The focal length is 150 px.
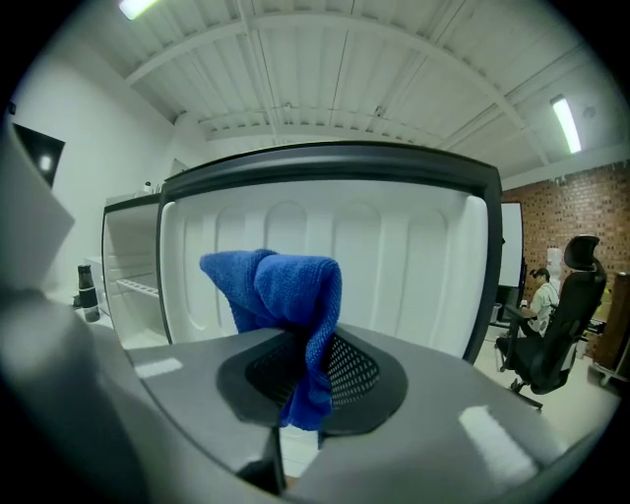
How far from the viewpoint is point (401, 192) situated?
0.349ft

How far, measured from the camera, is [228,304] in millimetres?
137

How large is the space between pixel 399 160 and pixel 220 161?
16.6 cm

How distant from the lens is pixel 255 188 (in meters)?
0.128

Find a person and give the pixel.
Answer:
(539, 296)

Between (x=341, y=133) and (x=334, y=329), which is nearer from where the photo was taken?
(x=334, y=329)

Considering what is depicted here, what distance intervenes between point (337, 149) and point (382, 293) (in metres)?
0.120

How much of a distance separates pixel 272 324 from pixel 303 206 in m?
0.093

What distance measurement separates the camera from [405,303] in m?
0.108

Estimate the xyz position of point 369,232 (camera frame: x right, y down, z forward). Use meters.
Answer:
(0.040, -0.013, 0.112)

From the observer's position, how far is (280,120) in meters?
1.724

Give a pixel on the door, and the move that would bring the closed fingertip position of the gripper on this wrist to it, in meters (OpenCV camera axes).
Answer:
(413, 265), offset (0.083, -0.040, 0.000)

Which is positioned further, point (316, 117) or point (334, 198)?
point (316, 117)

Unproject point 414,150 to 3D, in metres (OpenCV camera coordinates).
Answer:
(0.076, -0.078, 0.092)

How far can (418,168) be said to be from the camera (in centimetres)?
9.5

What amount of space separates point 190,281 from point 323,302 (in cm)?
17.2

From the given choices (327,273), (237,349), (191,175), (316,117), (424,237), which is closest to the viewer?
(237,349)

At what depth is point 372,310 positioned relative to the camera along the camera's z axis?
0.113 meters

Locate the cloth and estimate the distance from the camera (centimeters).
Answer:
[282,285], 8.0 centimeters

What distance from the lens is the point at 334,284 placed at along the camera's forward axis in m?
0.086
